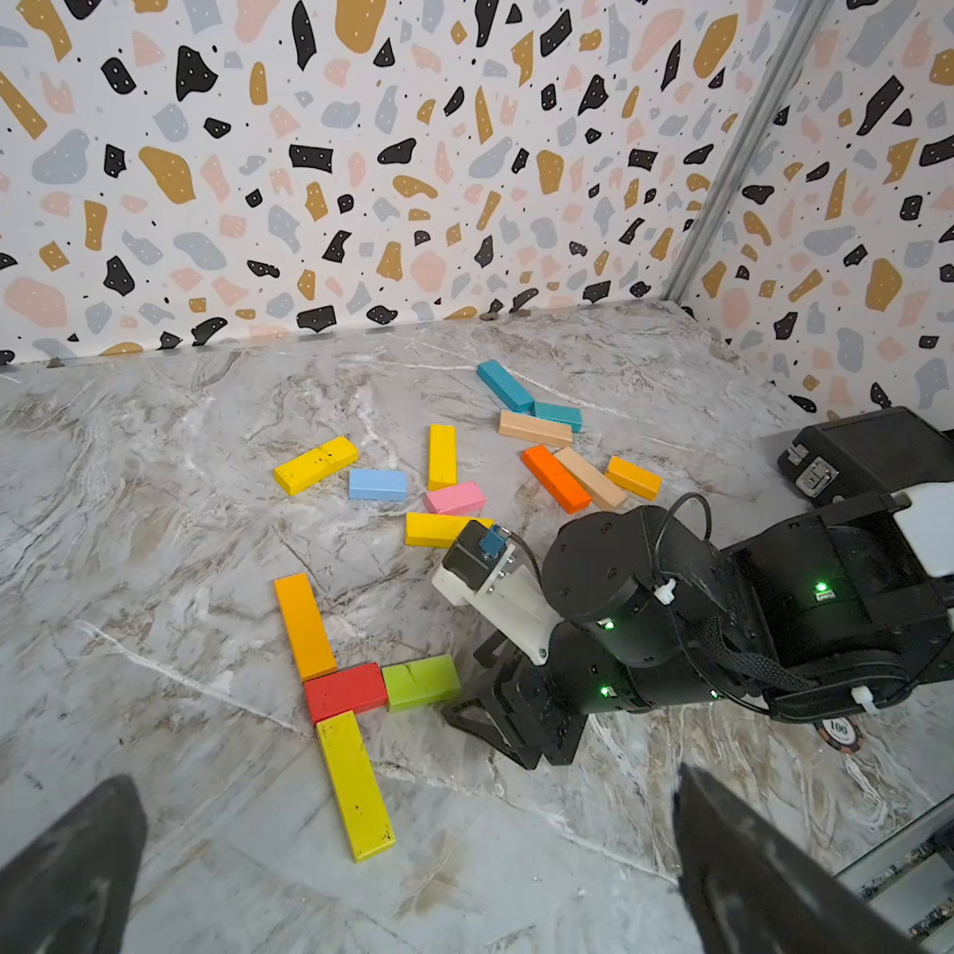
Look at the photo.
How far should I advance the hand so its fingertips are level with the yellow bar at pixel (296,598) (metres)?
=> Close to 0.311 m.
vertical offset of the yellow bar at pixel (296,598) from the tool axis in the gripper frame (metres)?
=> Shift 0.193 m down.
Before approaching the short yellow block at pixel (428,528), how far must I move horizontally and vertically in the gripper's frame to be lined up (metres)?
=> It's 0.022 m right and 0.175 m down.
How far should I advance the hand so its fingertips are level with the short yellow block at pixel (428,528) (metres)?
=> Close to 0.392 m.
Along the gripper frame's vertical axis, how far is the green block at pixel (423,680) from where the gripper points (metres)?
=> Move 0.228 m down.
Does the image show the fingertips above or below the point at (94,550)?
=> In the image, the fingertips are below the point at (94,550).
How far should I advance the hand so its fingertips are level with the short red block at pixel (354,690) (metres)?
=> Close to 0.245 m.
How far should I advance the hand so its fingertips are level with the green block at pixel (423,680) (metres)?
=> Close to 0.258 m.
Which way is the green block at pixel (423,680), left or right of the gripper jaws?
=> Easy: right.
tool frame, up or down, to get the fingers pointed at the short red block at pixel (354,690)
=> It's down.
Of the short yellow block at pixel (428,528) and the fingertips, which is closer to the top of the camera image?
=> The short yellow block at pixel (428,528) is closer to the top edge than the fingertips.
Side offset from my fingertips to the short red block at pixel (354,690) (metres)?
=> Close to 0.040 m left.
